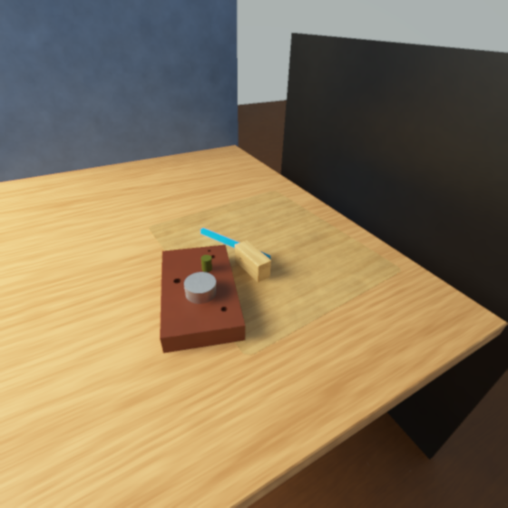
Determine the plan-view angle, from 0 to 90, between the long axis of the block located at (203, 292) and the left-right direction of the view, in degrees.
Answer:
78 deg
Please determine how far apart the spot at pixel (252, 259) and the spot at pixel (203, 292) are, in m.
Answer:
0.12 meters
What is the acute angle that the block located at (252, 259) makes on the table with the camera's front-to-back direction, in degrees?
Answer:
36 deg
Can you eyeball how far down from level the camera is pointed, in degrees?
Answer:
37 deg
